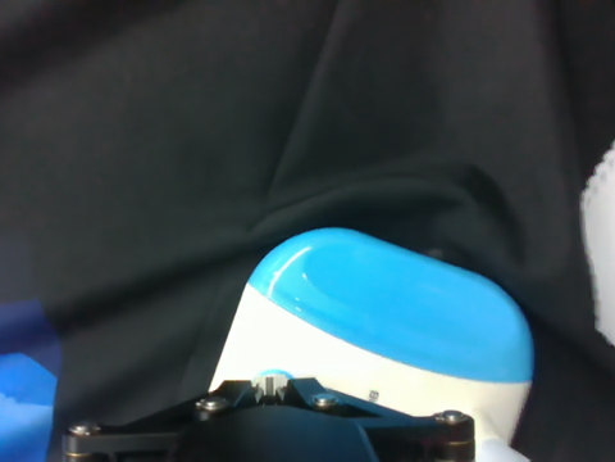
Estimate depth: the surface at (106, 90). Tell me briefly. 0.280 metres from the camera.
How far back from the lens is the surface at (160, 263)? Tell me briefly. About 0.288 metres from the camera.
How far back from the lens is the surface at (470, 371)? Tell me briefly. About 0.290 metres from the camera.
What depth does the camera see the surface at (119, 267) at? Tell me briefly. About 0.286 metres.
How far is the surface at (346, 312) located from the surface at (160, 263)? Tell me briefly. 0.096 metres
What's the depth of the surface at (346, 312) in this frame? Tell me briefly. I'd say 0.281 metres.
